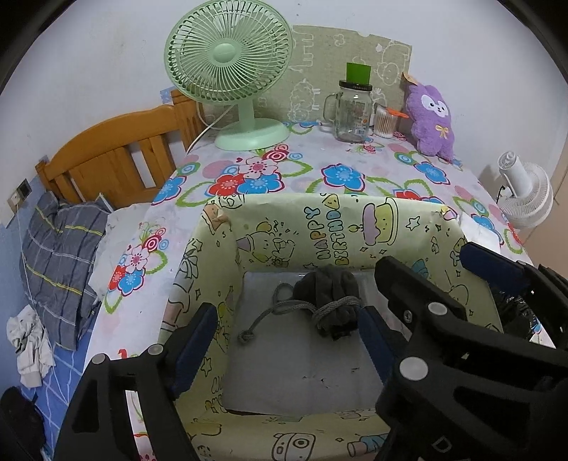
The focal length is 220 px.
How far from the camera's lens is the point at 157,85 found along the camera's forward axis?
1.294 feet

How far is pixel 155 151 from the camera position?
1.760 ft

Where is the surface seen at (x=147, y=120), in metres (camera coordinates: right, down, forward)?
(-0.395, -0.364, 0.451)

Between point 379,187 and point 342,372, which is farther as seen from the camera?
point 379,187

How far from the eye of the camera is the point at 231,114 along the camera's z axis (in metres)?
0.495

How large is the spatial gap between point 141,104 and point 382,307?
74.1cm

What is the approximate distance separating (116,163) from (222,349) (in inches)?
30.23

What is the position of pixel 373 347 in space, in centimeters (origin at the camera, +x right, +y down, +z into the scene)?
(3.7, 4.2, 8.0)

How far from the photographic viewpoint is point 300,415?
13.1cm

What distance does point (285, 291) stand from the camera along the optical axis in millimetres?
199

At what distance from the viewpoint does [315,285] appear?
0.557ft

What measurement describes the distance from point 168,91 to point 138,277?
0.521m

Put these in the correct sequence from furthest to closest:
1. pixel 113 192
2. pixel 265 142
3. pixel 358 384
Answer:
pixel 113 192
pixel 265 142
pixel 358 384

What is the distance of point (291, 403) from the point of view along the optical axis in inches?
5.46

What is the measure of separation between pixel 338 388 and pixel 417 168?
1.383 ft

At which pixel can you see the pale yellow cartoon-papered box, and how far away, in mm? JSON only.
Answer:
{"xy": [319, 227], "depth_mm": 161}

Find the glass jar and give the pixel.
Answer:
(351,110)

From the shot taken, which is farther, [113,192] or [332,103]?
[113,192]

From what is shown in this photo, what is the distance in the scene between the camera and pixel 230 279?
0.172m

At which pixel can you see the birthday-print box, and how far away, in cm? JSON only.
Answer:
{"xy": [355, 220], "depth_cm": 15.7}
